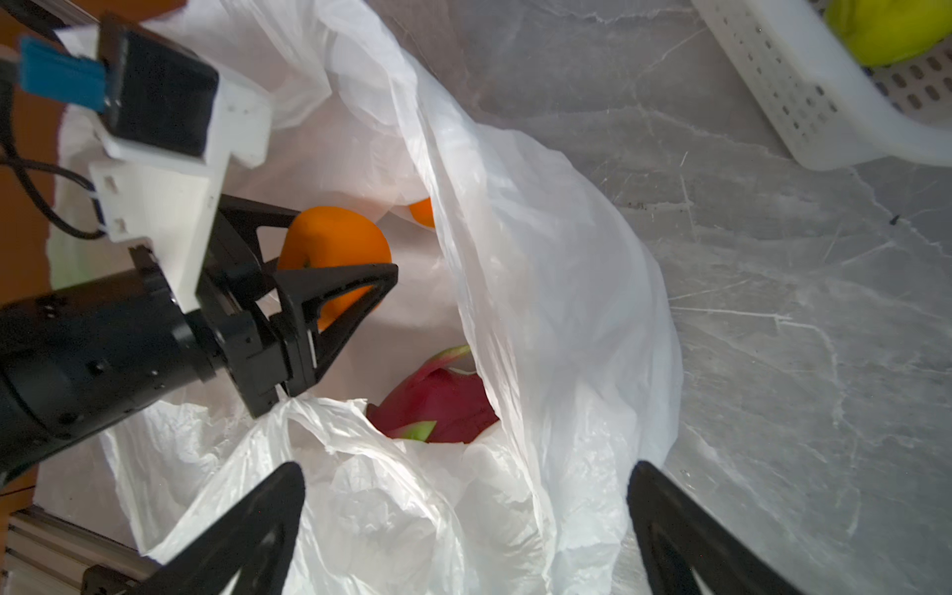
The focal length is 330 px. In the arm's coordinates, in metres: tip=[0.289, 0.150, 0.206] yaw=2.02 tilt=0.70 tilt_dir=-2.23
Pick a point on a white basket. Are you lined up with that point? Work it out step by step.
White basket: at (848, 114)
Going straight down, the gripper lands at: (505, 430)
Gap right in the picture: about 0.149 m
Gap up in the picture: about 0.128 m
Picture right, in the arm's axes = (cos(yaw), sin(yaw)) = (cos(2.02), sin(2.02)) = (-0.434, 0.901)
Picture up, in the arm's axes = (-sin(yaw), cos(yaw)) = (-0.901, -0.434)
Move = gap right * picture right + gap up * picture up = 0.149 * (-0.434, 0.901) + 0.128 * (-0.901, -0.434) = (-0.180, 0.079) m
Goal = tip + move = (0.289, 0.150) + (-0.180, 0.079) = (0.109, 0.229) m
Distance to move = sqrt((-0.180)^2 + 0.079^2) = 0.197 m
Lined up (within 0.02 m)? 0.197 >= 0.02, so no
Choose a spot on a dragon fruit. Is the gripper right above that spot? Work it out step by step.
Dragon fruit: at (438, 407)
Going straight down, the gripper lands at: (505, 430)
Gap right in the picture: about -0.062 m
Gap up in the picture: about -0.007 m, after correcting for the viewing angle (in raw pixels, the point is above the landing spot)
Picture right, in the arm's axes = (cos(yaw), sin(yaw)) = (cos(2.02), sin(2.02)) = (-0.434, 0.901)
Picture up, in the arm's axes = (-sin(yaw), cos(yaw)) = (-0.901, -0.434)
Move = gap right * picture right + gap up * picture up = -0.062 * (-0.434, 0.901) + (-0.007) * (-0.901, -0.434) = (0.033, -0.053) m
Goal = tip + move = (0.289, 0.150) + (0.033, -0.053) = (0.322, 0.097) m
Distance to move = sqrt(0.033^2 + (-0.053)^2) = 0.062 m
Lined up (within 0.02 m)? 0.062 >= 0.02, so no
